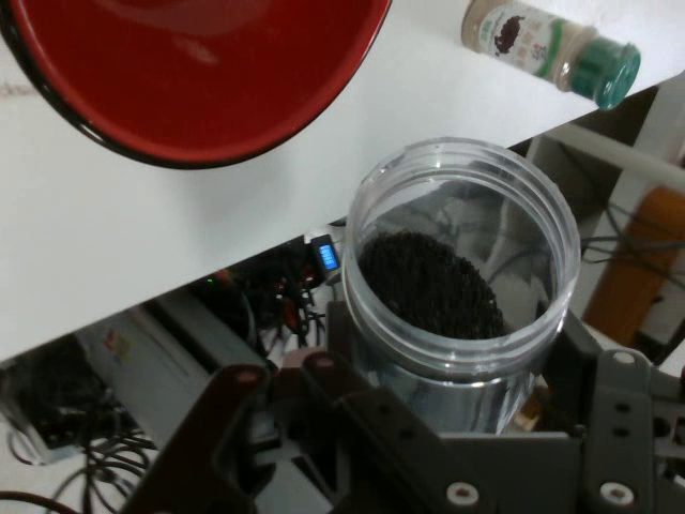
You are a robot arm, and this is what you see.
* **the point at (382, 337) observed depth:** 16.3 cm.
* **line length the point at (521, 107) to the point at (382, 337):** 40.2 cm.
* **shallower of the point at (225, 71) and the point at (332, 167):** The point at (225, 71).
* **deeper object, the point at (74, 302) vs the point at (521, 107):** The point at (521, 107).
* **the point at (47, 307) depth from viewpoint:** 29.3 cm.
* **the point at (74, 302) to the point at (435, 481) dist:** 24.7 cm.
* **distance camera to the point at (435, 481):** 9.7 cm.
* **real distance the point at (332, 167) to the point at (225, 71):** 13.4 cm.
